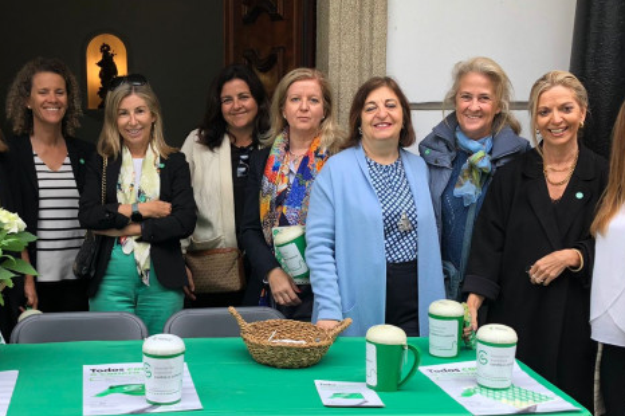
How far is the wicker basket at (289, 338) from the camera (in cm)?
280.7
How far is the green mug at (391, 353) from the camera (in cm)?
259.6
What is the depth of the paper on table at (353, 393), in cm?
253.7
